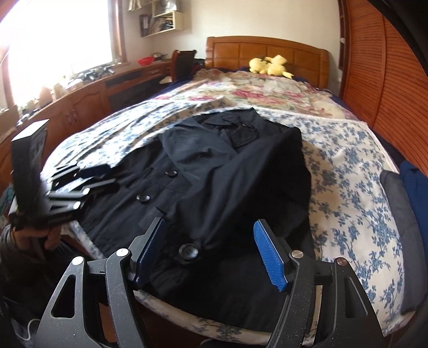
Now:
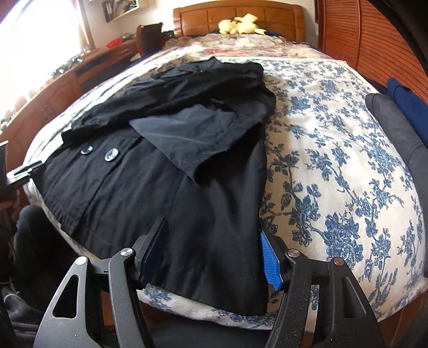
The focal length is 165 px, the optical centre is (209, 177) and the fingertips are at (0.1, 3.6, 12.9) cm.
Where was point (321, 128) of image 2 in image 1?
[343, 206]
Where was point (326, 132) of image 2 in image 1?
[346, 210]
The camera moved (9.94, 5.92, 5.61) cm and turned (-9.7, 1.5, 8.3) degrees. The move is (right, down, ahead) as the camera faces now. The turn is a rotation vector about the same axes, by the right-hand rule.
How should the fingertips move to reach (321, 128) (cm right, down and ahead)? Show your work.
Match in image 1: (343, 206)
Lens distortion: too large to triangulate
Estimated depth ≈ 22.8 cm
Right of the camera ≈ 19.3 cm
Down from the camera ≈ -8.4 cm
Offset = (right, down, depth) - fingertips = (19.3, -8.4, 22.8) - (0.1, 3.6, 12.9) = (19.2, -12.0, 9.9) cm
Between the fingers? no
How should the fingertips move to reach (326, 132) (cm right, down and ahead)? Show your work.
Match in image 1: (346, 210)
Lens distortion: too large to triangulate
Estimated depth ≈ 21.9 cm
Right of the camera ≈ 19.7 cm
Down from the camera ≈ -7.5 cm
Offset = (right, down, depth) - fingertips = (19.7, -7.5, 21.9) - (0.1, 3.6, 12.9) = (19.6, -11.1, 9.0) cm
Between the fingers? no
